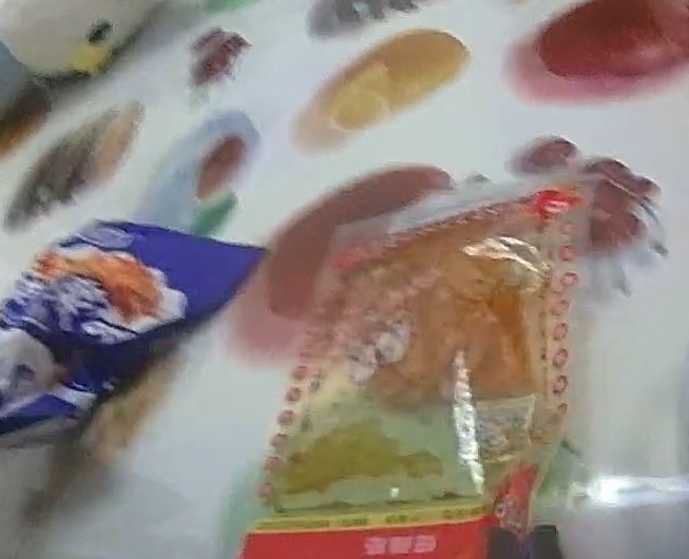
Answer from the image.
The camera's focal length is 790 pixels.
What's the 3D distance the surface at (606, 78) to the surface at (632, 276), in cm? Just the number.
11.8
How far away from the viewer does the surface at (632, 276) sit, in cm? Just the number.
23.8
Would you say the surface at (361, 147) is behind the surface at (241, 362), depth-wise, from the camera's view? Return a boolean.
true
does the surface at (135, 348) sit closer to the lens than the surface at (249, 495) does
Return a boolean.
false
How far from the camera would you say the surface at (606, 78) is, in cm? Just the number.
31.7
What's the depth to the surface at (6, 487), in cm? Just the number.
29.6
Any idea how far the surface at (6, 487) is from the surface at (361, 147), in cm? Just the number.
21.1
